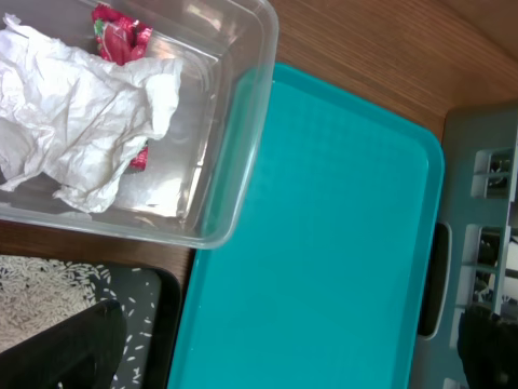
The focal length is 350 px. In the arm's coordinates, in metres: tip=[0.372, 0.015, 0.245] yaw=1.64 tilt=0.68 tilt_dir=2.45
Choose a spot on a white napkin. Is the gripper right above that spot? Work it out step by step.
White napkin: at (66, 97)
Going straight down, the gripper lands at: (179, 249)
Error right in the image: about -0.069 m
Error up in the image: about 0.103 m
Image right, in the arm's axes = (cos(yaw), sin(yaw)) = (cos(1.64), sin(1.64)) = (-0.069, 0.998)
Image up, in the arm's axes = (-sin(yaw), cos(yaw)) = (-0.998, -0.069)
Move = error right * image right + error up * image up = -0.069 * (-0.069, 0.998) + 0.103 * (-0.998, -0.069) = (-0.098, -0.076) m
Goal = tip + move = (0.372, 0.015) + (-0.098, -0.076) = (0.274, -0.061) m
Distance to move = sqrt((-0.098)^2 + (-0.076)^2) = 0.124 m
Lined up (within 0.02 m)? 0.124 >= 0.02, so no
